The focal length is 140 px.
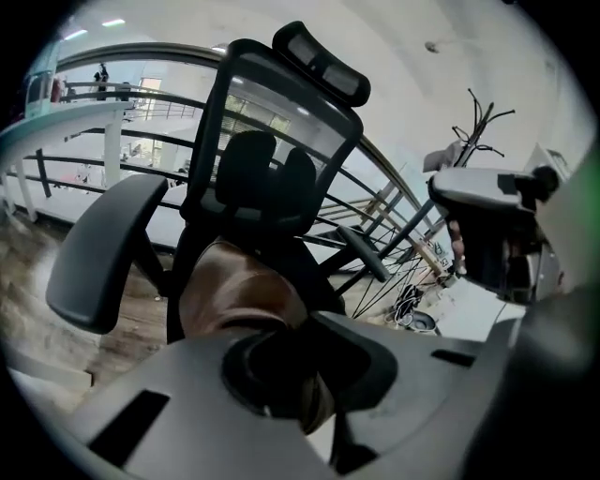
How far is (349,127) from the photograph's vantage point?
41.6 cm

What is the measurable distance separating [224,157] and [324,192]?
35.7 centimetres

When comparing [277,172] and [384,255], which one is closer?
[277,172]

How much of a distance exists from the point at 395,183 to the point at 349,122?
30.19 inches

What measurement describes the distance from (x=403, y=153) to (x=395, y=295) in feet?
11.50

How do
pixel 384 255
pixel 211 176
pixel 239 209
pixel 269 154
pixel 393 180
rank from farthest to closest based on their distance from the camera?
pixel 393 180
pixel 384 255
pixel 239 209
pixel 269 154
pixel 211 176

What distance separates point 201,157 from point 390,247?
3.004 ft

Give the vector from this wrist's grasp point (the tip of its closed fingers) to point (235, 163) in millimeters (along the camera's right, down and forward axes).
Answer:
(-183, -259, 221)

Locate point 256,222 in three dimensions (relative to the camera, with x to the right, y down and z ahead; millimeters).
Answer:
(-153, -61, 468)

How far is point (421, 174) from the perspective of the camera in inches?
119.28

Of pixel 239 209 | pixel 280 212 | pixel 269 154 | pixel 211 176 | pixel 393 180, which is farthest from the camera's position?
pixel 393 180

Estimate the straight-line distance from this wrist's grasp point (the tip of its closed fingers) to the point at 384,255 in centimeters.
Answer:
81.4

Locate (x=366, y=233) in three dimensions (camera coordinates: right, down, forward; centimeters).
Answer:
(60.9, -6.1, 126.2)

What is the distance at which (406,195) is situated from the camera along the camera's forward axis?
3.451ft

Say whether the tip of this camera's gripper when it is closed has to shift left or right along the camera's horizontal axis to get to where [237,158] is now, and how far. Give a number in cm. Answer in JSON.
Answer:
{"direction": "left", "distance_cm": 17.7}

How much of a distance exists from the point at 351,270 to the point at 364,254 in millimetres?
1112

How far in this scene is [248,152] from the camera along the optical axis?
33.2 centimetres

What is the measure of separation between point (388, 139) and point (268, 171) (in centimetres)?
390.3

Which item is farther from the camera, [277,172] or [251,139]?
[277,172]

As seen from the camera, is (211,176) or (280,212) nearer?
(211,176)

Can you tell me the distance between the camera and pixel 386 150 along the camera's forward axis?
9.575 ft

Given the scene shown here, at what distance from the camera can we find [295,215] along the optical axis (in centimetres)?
52.5

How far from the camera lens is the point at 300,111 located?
1.082ft

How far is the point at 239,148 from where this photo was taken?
1.036ft

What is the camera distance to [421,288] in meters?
1.12

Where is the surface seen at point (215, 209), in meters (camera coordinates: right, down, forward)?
(-0.253, -0.091, 0.374)
